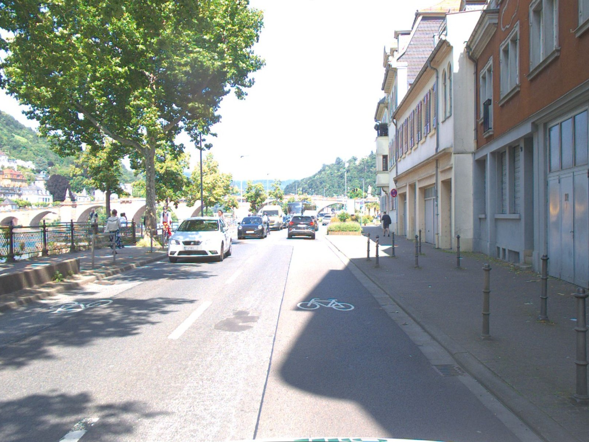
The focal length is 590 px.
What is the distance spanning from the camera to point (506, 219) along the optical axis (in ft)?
59.2

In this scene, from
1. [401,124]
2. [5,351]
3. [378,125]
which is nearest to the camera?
[5,351]

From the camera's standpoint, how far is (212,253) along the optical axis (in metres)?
19.7

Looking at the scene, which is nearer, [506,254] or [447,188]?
[506,254]

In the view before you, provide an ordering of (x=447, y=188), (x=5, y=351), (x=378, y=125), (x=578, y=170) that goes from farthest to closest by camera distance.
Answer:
(x=378, y=125), (x=447, y=188), (x=578, y=170), (x=5, y=351)

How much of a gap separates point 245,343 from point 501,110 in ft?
45.4

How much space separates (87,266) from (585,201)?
525 inches

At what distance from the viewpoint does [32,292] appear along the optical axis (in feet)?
37.7

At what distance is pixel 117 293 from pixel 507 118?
12020 millimetres

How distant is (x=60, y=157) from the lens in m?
29.8

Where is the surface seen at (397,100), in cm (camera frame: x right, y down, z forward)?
(705, -793, 4067)

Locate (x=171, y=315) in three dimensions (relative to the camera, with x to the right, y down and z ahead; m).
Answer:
(-1.86, 1.36, 9.03)

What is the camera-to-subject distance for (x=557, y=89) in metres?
12.6

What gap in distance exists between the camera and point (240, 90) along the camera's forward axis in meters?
26.0

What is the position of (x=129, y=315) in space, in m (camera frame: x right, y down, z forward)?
(-2.51, 1.36, 9.09)

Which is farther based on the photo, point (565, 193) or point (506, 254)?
point (506, 254)

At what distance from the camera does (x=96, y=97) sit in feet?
83.0

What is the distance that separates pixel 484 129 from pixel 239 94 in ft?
35.8

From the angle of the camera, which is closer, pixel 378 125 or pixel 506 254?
pixel 506 254

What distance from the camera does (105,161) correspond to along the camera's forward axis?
3820 centimetres

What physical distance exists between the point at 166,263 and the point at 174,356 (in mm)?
12956

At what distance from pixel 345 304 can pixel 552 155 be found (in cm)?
669

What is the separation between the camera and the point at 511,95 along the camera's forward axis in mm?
16706
